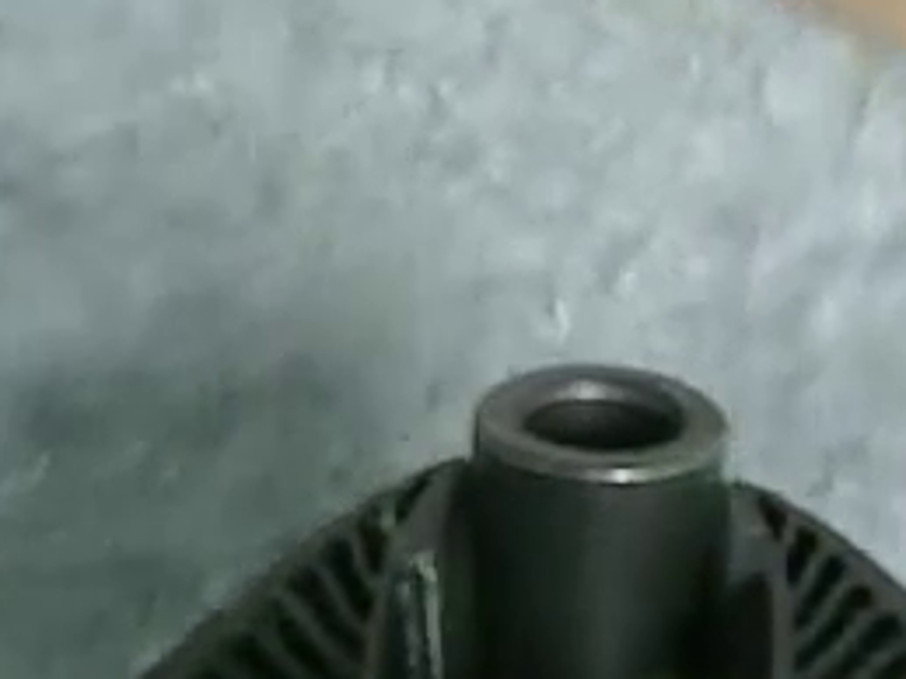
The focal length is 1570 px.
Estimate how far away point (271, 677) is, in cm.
9.9
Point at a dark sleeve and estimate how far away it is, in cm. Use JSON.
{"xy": [596, 603], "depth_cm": 11.0}
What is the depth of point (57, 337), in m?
0.236
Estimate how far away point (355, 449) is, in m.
0.227
